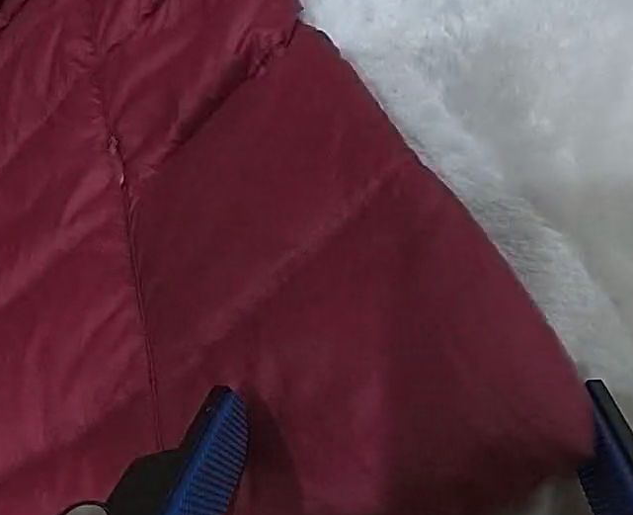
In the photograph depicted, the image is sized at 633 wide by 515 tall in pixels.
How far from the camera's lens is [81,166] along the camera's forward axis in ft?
0.66

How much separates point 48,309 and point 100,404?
4.2 centimetres

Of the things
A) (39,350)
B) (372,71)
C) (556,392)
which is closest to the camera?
(556,392)

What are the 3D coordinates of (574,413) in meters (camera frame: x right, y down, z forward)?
(0.045, 0.028, 0.099)

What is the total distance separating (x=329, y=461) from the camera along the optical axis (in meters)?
0.12

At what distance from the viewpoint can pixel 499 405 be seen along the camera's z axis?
0.350 feet

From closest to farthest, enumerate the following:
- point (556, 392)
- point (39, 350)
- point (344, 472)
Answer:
point (556, 392)
point (344, 472)
point (39, 350)

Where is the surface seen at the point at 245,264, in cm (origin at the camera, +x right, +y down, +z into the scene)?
(-1.8, 0.2, 15.2)

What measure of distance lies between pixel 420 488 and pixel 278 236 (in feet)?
0.22

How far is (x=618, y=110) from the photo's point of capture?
0.390 ft

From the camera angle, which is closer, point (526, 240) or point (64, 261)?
point (526, 240)

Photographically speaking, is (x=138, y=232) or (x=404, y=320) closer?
(x=404, y=320)

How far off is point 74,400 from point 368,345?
0.10 meters

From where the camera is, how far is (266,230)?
151 mm

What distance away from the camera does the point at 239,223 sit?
156 mm

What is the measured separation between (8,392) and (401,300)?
0.480 ft

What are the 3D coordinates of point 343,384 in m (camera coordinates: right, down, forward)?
(0.005, 0.026, 0.127)

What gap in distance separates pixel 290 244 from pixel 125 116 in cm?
8.9

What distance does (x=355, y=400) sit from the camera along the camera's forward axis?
125 millimetres

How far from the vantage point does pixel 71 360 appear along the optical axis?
177 millimetres

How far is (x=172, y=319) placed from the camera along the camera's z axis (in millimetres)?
161

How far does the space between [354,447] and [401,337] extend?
2.5 centimetres

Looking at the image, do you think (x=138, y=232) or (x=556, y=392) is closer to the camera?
(x=556, y=392)
